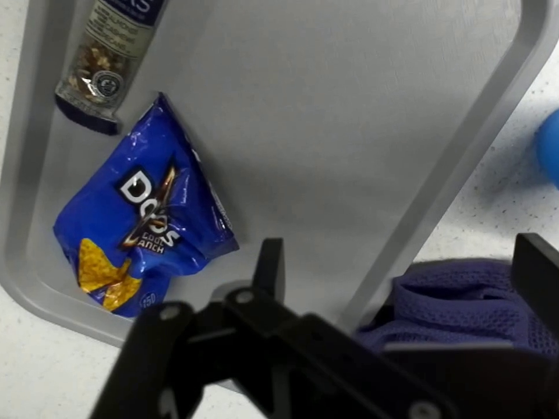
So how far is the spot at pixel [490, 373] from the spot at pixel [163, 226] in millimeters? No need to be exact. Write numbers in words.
two hundred fifty millimetres

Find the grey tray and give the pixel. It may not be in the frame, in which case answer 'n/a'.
[349, 88]

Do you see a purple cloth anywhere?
yes

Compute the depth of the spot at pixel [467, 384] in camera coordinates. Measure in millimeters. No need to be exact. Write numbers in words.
eighty-one millimetres

